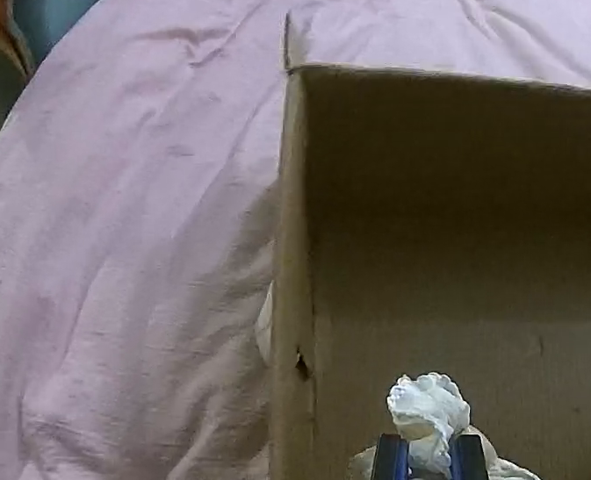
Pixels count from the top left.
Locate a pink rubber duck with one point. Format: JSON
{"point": null}
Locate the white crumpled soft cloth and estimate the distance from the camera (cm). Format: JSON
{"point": [428, 406], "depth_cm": 12.4}
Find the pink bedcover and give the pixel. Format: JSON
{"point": [98, 258]}
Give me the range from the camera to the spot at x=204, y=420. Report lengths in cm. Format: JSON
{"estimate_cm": 25.3}
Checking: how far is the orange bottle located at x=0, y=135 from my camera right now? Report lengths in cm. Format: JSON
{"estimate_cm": null}
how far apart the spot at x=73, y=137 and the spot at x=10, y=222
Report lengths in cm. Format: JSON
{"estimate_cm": 7.9}
